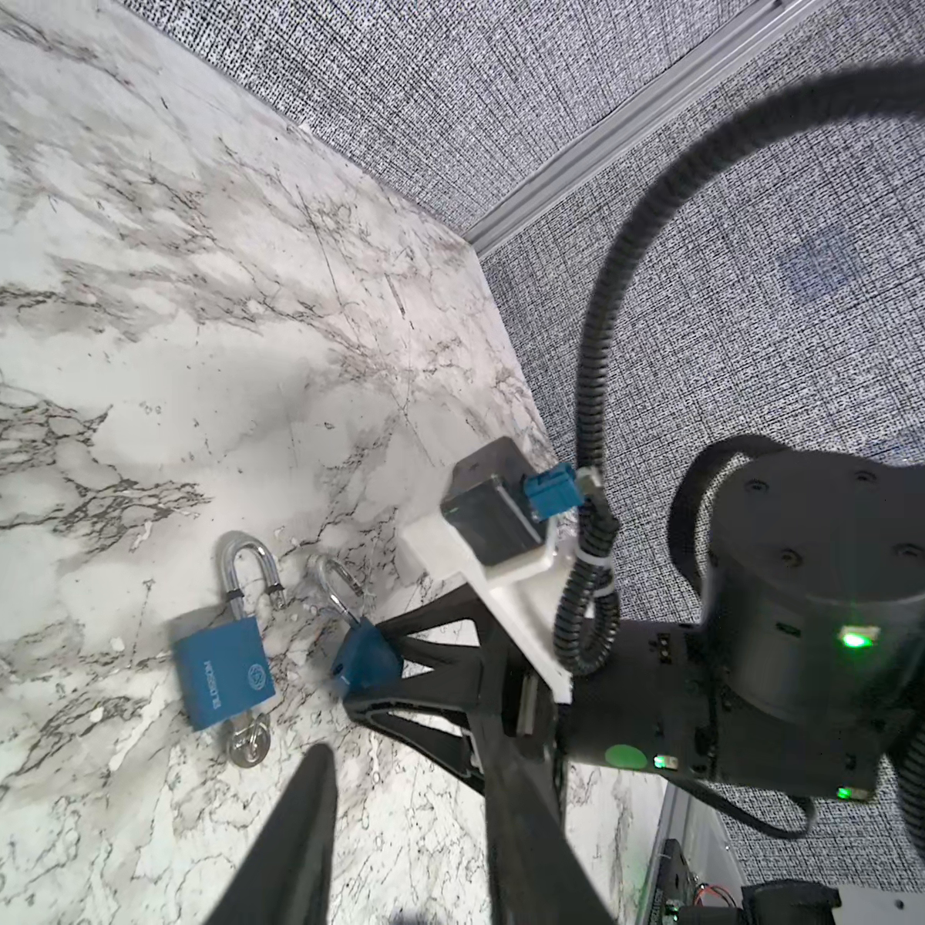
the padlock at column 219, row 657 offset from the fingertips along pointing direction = 0.10 meters
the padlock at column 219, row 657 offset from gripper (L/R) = left by 0.08 meters
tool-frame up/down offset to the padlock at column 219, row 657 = down by 0.07 meters
